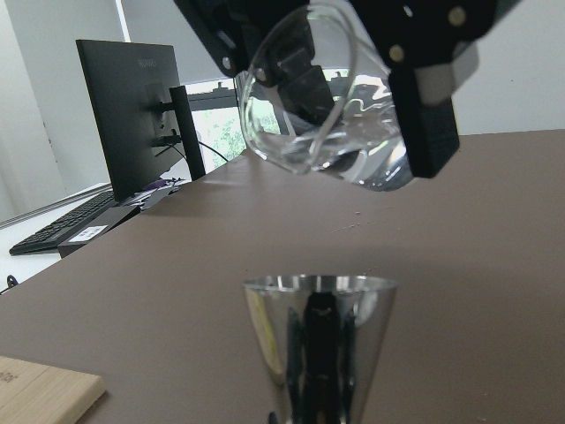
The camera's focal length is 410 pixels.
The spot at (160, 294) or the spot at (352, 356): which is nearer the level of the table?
The spot at (160, 294).
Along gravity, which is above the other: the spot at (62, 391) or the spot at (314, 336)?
The spot at (314, 336).
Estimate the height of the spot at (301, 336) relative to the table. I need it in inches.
~6.9 inches.
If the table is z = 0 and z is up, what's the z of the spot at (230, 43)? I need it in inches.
~10.7 inches.
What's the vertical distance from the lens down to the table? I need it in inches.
~10.1 inches.
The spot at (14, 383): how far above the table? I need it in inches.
~0.7 inches.
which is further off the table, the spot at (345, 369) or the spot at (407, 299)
The spot at (345, 369).
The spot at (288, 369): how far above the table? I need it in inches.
~6.4 inches.
